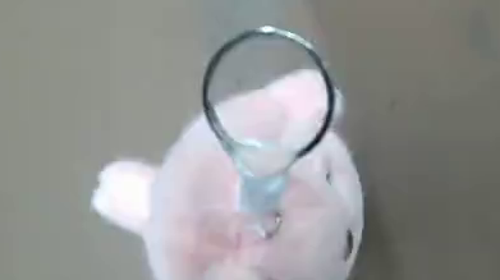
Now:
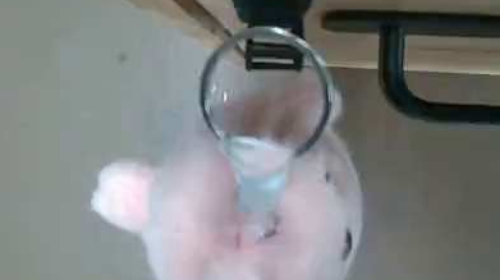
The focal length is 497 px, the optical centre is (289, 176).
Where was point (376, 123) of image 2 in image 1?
out of view
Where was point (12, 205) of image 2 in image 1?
[70, 123]
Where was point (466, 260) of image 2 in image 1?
out of view
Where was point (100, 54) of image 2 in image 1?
out of view
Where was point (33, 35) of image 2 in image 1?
out of view
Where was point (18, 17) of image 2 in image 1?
out of view
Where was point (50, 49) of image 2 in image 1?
out of view
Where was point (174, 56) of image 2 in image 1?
out of view
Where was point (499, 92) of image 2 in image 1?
out of view
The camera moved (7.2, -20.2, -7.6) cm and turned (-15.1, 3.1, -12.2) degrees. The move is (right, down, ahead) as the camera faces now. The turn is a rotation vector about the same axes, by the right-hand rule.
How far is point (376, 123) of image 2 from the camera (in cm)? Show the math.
Match in image 1: out of view, so can't triangulate
Depth ≈ 41.7 cm
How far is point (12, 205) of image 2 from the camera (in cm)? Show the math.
Match in image 1: (70, 123)
Lens distortion: small
With the camera's turn undone = (70, 123) rotated by (15.1, -3.1, 12.2) degrees = (51, -74)
Disparity in y = -74 − 205 = -279 px
Pixels from centre = -74 − 176 = -250 px
Depth = (focal length × move down − pixels from centre × move ahead) / disparity = (497 × (-20.2) − (-250) × (-7.6)) / (-279) = (-10039.4 − 1900) / (-279) = -11939.4 / (-279) = 42.8 cm
